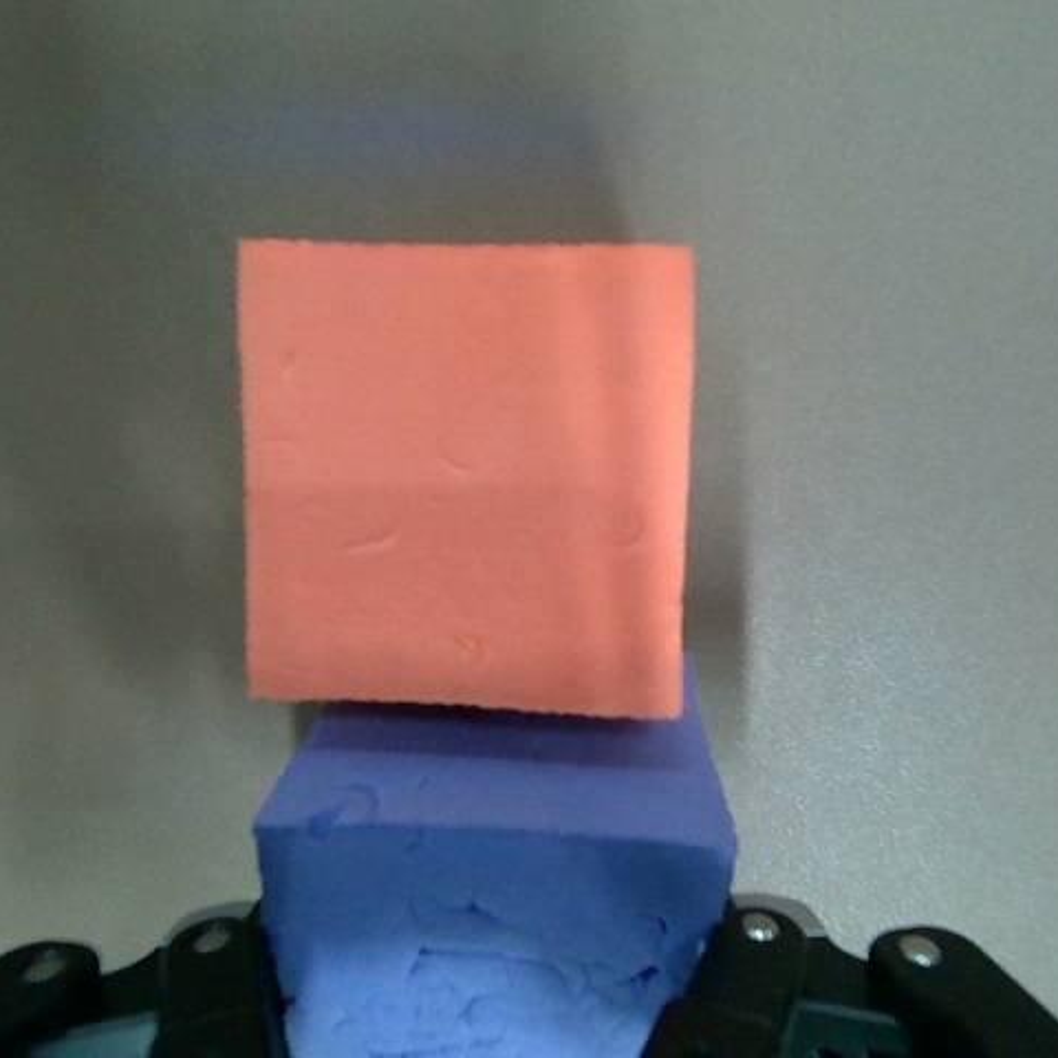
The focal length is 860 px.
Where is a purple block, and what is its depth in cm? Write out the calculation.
Location: (494, 882)
Edge pixels: (262, 903), (731, 856)
Size in pixels = sqrt((731 - 262)^2 + (903 - 856)^2) = 471 px
Physical size ≈ 5.9 cm
Distance = focal length * physical size / size in pixels = 860 * 5.9 / 471 = 10.8 cm
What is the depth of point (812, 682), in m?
0.174
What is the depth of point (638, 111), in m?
0.161
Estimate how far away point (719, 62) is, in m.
0.159
